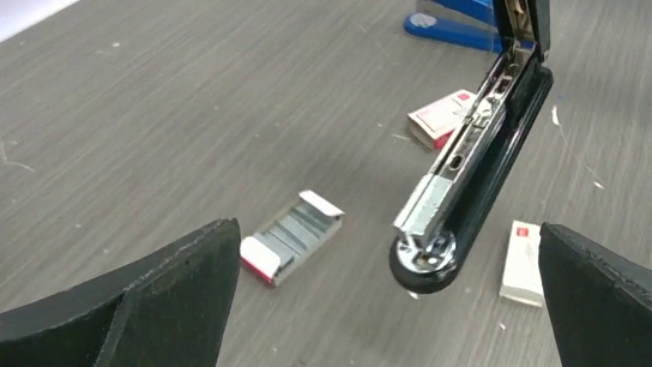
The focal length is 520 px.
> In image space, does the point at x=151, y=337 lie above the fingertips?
No.
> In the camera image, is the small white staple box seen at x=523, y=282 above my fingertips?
No.
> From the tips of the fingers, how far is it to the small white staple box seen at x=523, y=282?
The small white staple box seen at x=523, y=282 is 218 mm away.
